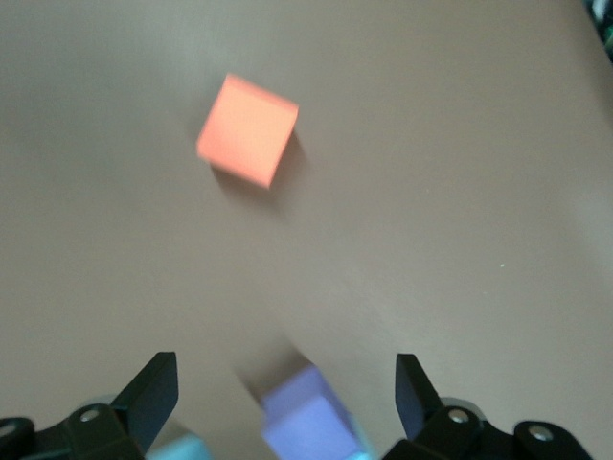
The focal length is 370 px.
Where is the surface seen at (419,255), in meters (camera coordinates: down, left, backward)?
(0.021, -0.108, -0.366)

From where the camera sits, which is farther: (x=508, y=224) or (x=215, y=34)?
(x=508, y=224)

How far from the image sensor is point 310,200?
1.150 feet

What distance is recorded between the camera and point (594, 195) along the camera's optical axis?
0.381 meters

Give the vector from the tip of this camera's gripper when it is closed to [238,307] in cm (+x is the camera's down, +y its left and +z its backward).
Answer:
(0.7, 5.7, -18.6)

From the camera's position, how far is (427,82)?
354 millimetres

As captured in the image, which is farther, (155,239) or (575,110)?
(575,110)

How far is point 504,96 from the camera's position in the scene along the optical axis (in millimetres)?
363

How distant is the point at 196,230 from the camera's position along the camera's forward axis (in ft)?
1.120

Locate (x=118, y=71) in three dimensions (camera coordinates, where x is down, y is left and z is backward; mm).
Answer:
(-143, 169, -324)

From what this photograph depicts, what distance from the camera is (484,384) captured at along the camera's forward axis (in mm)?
383

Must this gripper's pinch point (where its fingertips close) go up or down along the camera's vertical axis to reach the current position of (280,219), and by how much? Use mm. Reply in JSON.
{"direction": "up", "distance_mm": 75}

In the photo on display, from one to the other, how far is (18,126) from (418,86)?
36.1 cm

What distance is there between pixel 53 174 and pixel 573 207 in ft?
1.647

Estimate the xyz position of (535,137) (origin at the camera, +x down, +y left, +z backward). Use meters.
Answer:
(-0.097, -0.227, -0.370)

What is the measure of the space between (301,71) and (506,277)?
0.288 m

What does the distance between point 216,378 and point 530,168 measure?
372 millimetres

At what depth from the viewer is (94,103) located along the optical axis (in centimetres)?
32.4

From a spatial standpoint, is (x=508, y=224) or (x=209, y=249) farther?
(x=508, y=224)

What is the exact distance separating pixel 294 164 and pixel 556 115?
0.268 meters

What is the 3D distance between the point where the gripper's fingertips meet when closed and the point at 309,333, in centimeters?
19.9

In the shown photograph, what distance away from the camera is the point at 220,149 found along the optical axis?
0.913ft

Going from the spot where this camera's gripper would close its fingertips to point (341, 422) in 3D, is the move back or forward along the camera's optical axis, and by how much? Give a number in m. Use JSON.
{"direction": "forward", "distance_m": 0.147}

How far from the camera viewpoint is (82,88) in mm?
322

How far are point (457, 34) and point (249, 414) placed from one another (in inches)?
16.45
